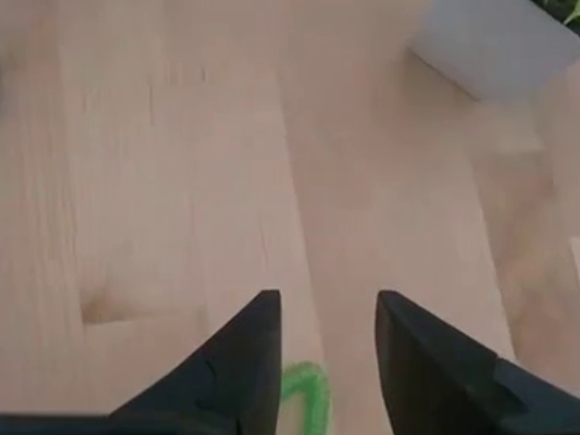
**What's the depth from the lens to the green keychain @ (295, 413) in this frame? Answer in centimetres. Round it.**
It's 20 centimetres away.

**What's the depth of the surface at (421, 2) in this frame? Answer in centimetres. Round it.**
It's 28 centimetres away.

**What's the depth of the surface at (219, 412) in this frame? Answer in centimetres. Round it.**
It's 6 centimetres away.

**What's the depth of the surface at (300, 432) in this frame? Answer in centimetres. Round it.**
It's 20 centimetres away.

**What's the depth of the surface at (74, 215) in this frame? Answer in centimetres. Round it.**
It's 20 centimetres away.

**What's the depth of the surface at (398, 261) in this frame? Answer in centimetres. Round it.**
It's 23 centimetres away.

